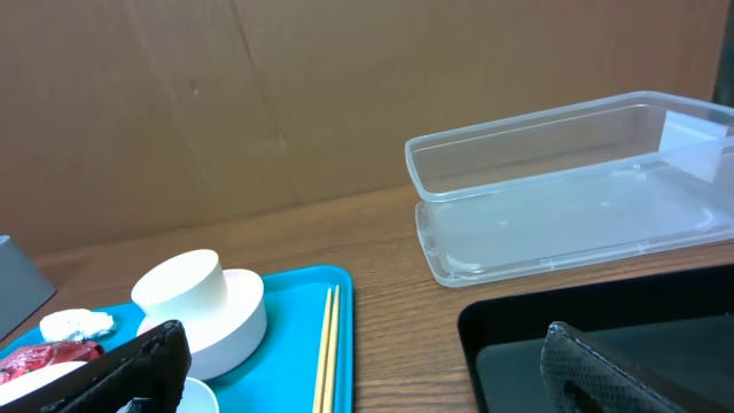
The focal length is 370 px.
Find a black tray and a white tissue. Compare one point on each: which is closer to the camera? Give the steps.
Black tray: pixel (686, 294), depth ≈ 27.9 cm
White tissue: pixel (77, 325), depth ≈ 41.7 cm
Compare the depths: 27.9 < 41.7
Closer to the camera: black tray
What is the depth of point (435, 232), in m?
0.376
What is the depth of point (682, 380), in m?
0.246
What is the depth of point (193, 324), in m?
0.321
